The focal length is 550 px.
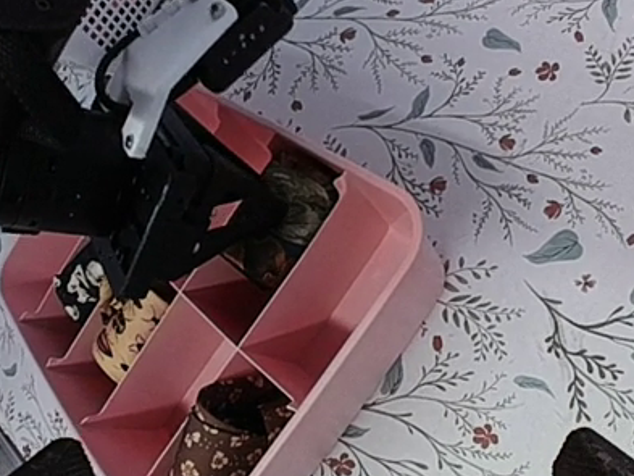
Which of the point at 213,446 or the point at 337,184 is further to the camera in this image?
the point at 337,184

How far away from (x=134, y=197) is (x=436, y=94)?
0.24m

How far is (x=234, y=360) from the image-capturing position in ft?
0.98

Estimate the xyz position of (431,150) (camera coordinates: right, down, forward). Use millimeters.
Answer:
(77, -58, 361)

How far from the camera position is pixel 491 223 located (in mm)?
325

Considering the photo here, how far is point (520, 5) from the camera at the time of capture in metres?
0.36

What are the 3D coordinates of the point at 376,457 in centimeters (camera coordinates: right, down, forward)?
(3.5, 13.1, 31.0)

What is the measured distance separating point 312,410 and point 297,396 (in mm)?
23

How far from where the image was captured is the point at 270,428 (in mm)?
287

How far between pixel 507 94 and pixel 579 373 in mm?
187

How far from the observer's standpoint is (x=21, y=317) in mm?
387

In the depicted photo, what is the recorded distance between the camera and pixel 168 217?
0.22 metres

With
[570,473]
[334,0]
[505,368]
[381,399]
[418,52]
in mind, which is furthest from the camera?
[334,0]

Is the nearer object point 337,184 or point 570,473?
point 570,473

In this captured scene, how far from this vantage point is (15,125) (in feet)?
0.53

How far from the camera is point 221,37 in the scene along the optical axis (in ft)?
0.68

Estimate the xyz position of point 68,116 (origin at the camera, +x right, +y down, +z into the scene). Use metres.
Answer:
(-0.085, -0.040, 0.171)

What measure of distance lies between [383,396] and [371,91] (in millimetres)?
221

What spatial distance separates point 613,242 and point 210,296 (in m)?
0.24

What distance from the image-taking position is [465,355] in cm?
30.7

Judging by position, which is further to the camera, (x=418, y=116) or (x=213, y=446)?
(x=418, y=116)

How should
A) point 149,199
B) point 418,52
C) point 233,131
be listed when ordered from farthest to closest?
point 418,52 → point 233,131 → point 149,199

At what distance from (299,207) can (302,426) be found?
118 millimetres
